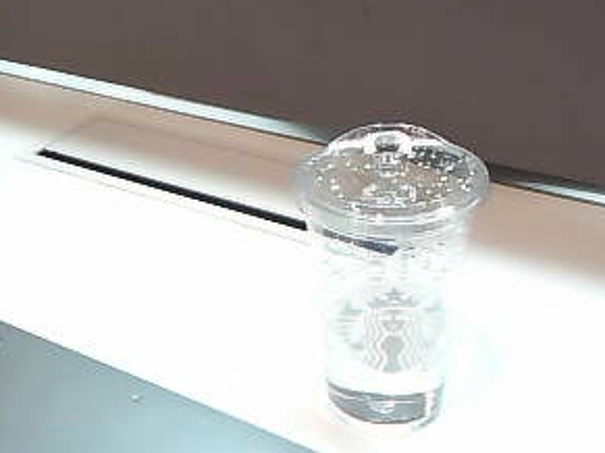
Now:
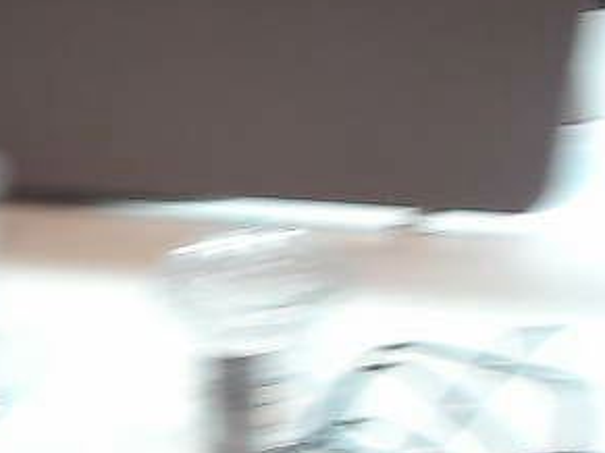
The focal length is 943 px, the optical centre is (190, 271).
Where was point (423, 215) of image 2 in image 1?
out of view
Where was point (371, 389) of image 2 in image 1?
out of view
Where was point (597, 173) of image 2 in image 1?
out of view
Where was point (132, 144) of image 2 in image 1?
[604, 130]
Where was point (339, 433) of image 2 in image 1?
out of view
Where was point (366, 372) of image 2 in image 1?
out of view
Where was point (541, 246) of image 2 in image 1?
out of view
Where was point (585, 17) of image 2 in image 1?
out of view
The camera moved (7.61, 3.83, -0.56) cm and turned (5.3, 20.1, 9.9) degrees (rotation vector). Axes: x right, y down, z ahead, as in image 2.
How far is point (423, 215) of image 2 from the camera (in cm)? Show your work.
In image 1: out of view, so can't triangulate
Depth by eye ≈ 72.8 cm
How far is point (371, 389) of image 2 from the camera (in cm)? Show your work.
In image 1: out of view, so can't triangulate
Depth by eye ≈ 55.3 cm
